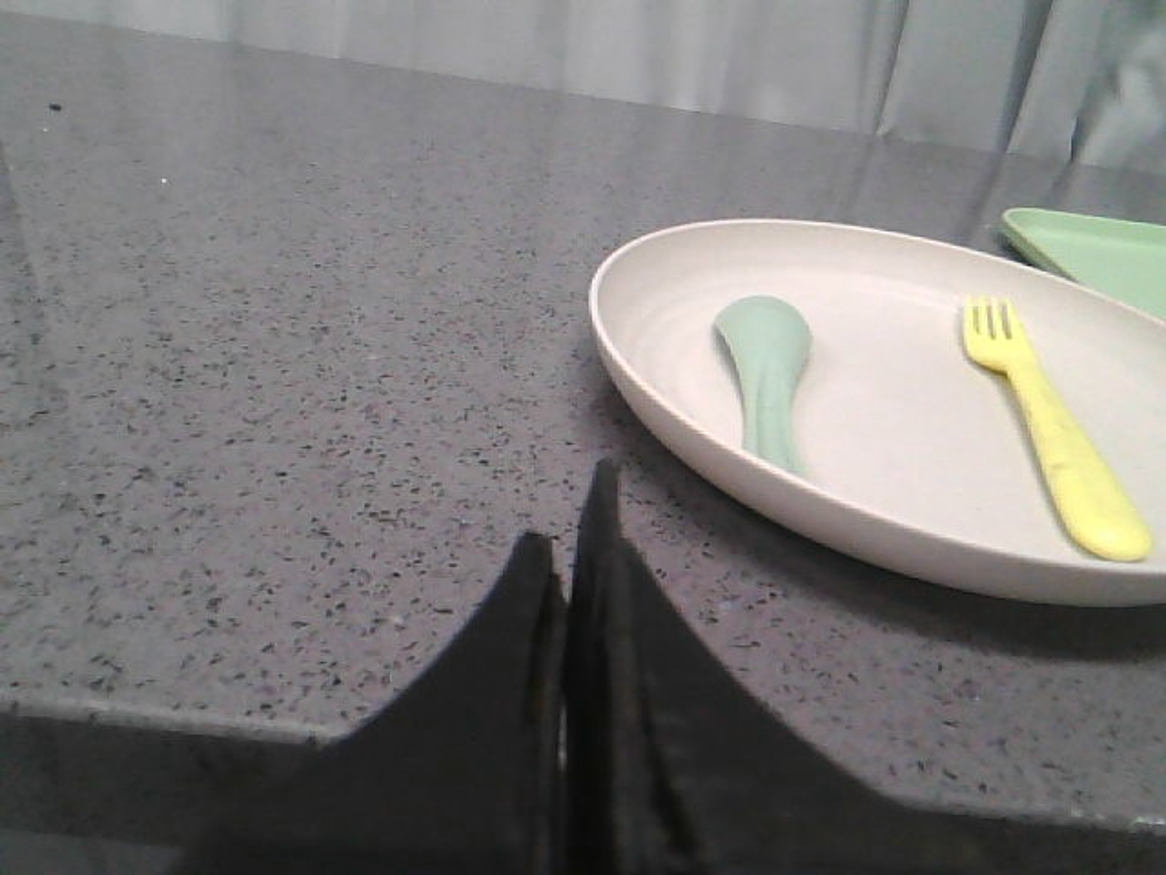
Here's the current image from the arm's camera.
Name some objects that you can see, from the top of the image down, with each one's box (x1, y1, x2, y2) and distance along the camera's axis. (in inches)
- green tray: [1002, 208, 1166, 321], 19.7 in
- white plate: [588, 221, 1166, 605], 11.1 in
- green plastic spoon: [714, 295, 811, 474], 12.6 in
- yellow plastic fork: [962, 297, 1153, 561], 10.4 in

